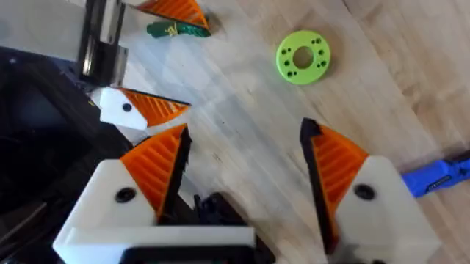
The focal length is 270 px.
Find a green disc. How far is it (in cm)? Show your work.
Pixel: (307, 39)
Edges: (276, 57), (330, 57)
Size in pixels = 330 − 276 = 54 px
Physical size ≈ 9.0 cm
Distance = focal length × physical size / size in pixels = 270 × 9.0 / 54 = 45.0 cm
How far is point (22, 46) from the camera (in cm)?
23.3
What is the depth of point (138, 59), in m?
0.478
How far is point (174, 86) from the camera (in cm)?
48.8
